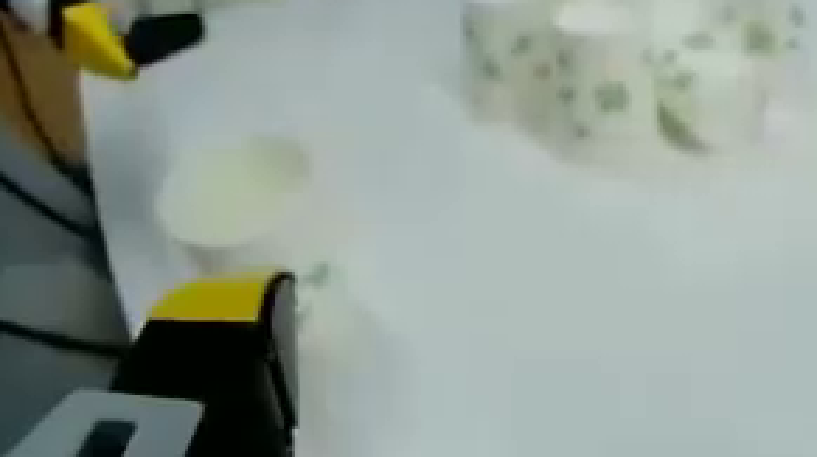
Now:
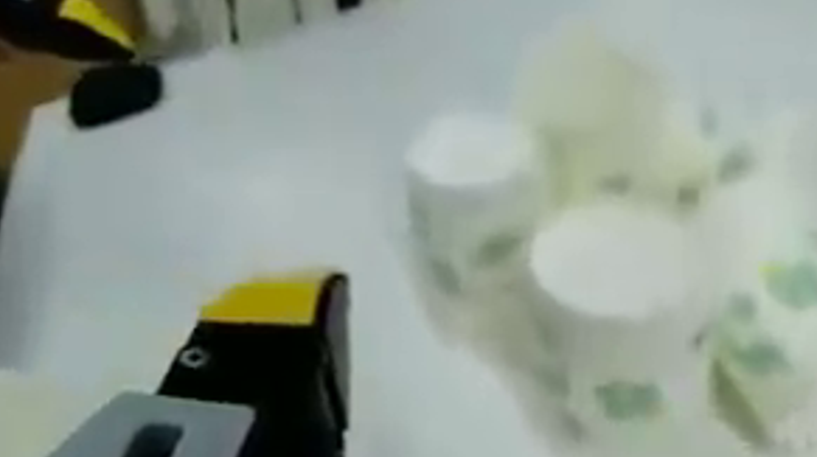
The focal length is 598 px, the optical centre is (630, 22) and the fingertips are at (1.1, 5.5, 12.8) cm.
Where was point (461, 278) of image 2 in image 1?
[501, 66]
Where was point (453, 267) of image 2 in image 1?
[495, 59]
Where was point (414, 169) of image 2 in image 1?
out of view
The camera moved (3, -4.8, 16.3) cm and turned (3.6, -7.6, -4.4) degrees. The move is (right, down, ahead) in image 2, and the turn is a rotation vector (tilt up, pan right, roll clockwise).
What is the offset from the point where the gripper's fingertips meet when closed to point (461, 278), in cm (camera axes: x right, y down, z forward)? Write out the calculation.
In image 1: (501, 66)
Lens distortion: too large to triangulate
Estimated depth: about 20.0 cm
Right of the camera: about -6.2 cm
Down from the camera: about 9.5 cm
Offset = (right, down, depth) - fingertips = (-6.2, 9.5, 20.0) - (1.1, 5.5, 12.8) = (-7.3, 4.0, 7.2) cm
Would the fingertips close on that exact spot? no
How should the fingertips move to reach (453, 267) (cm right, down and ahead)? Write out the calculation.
In image 1: (495, 59)
Lens distortion: too large to triangulate
Estimated depth: about 19.9 cm
Right of the camera: about -6.5 cm
Down from the camera: about 9.0 cm
Offset = (right, down, depth) - fingertips = (-6.5, 9.0, 19.9) - (1.1, 5.5, 12.8) = (-7.6, 3.5, 7.1) cm
Would the fingertips close on that exact spot? no
